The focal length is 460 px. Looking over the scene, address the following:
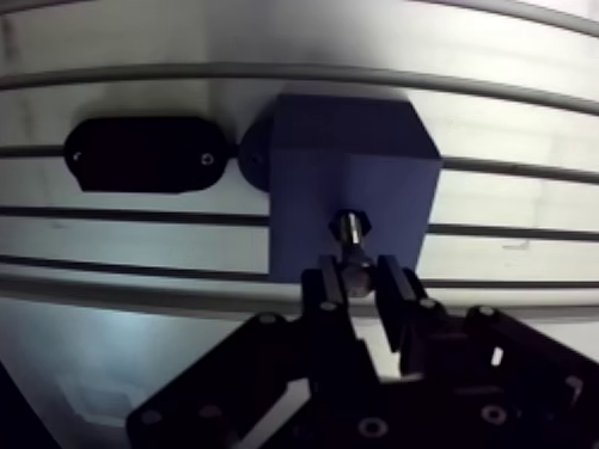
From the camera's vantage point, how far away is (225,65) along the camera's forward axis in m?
0.242

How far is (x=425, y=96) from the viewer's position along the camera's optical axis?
24.5 cm

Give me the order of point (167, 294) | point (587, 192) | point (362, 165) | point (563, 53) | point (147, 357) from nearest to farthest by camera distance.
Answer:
point (362, 165) < point (563, 53) < point (587, 192) < point (167, 294) < point (147, 357)

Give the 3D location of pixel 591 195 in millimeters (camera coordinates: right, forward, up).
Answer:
(208, 278, 21)

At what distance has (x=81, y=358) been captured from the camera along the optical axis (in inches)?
14.83

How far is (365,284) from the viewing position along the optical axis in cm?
17.7

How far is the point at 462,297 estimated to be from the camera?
13.31 inches

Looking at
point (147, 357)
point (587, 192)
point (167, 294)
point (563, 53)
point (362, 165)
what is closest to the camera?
point (362, 165)

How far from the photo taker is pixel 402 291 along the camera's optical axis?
0.486 ft

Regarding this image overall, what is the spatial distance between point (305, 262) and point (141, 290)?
17.3cm

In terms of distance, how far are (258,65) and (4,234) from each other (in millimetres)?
241

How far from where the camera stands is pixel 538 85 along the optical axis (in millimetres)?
235

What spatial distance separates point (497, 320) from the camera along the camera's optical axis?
5.03 inches

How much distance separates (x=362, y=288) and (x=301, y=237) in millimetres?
49

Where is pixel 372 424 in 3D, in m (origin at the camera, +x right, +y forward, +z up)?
(0.014, 0.081, -0.038)

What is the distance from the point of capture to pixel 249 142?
0.835 feet

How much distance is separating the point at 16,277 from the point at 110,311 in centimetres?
9.6

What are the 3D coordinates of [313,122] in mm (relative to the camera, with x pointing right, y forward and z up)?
(7, 214, 48)

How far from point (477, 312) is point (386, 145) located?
92 millimetres

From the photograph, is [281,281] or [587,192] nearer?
[281,281]

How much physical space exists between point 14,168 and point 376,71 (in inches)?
9.67

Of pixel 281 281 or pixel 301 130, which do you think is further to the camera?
pixel 281 281

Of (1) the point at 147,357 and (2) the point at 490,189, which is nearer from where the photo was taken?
(2) the point at 490,189
